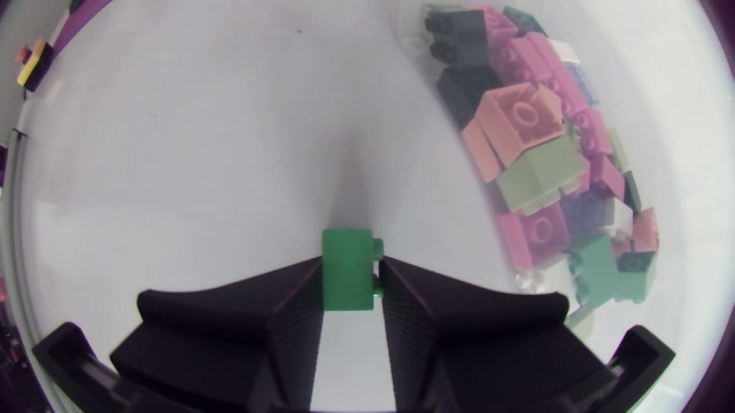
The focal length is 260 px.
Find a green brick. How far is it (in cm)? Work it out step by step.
Location: (347, 270)
Opposite edges: (351, 228), (351, 310)
Apparent size = 310 - 228 = 82 px
True size: about 3.2 cm
Depth = focal length * true size / apparent size = 260 * 3.2 / 82 = 10.1 cm
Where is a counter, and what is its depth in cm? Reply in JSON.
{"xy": [196, 150], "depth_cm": 13.3}
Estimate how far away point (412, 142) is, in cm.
14.0
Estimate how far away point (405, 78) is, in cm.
14.9
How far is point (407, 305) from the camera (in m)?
0.064
